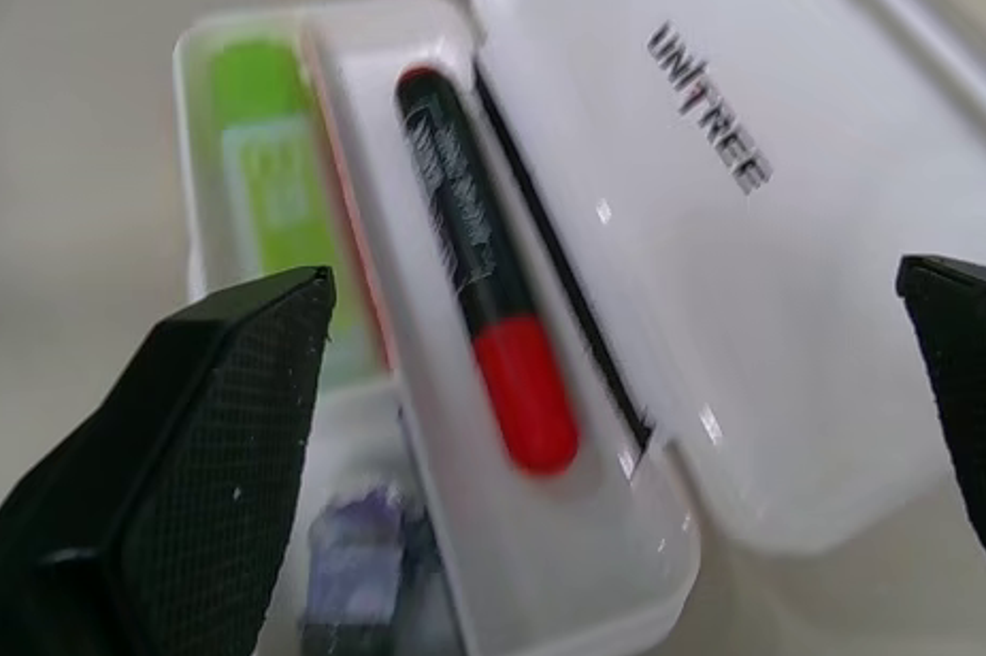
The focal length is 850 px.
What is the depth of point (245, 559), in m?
0.073
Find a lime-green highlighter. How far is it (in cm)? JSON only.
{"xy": [288, 209], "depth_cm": 15.4}
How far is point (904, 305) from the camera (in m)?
0.108
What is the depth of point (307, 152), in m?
0.163
